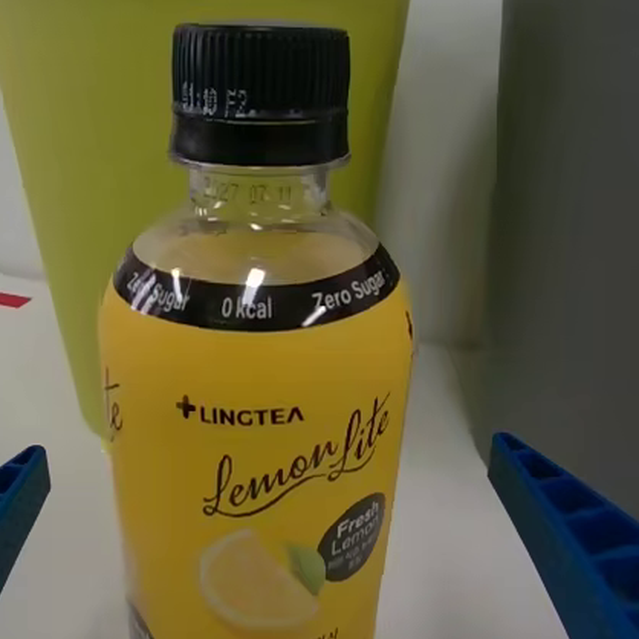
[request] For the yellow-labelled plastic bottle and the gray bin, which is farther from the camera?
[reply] The gray bin
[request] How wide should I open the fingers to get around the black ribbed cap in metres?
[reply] About 0.029 m
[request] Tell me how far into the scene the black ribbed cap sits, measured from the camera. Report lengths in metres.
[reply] About 0.092 m
